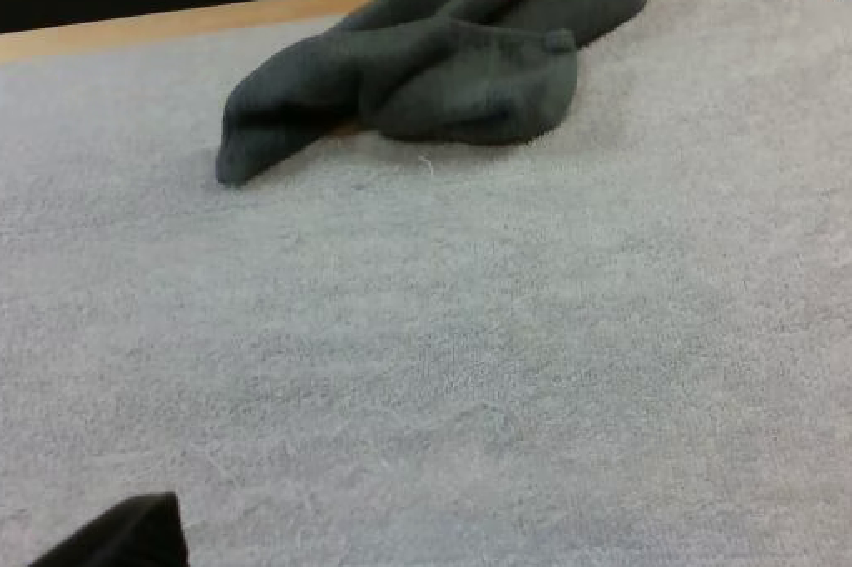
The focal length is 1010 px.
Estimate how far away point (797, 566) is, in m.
0.34
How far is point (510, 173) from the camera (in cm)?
52.4
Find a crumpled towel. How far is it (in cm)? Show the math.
Position in the image: (443, 47)
Edge pixels: (236, 87), (628, 20)
Apparent span = √((628 - 236)² + (87 - 20)²) = 398 px
True span ≈ 23.4 cm
Distance = focal length × true span / apparent span = 1010 × 23.4 / 398 = 59.4 cm
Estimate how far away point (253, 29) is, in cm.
67.7
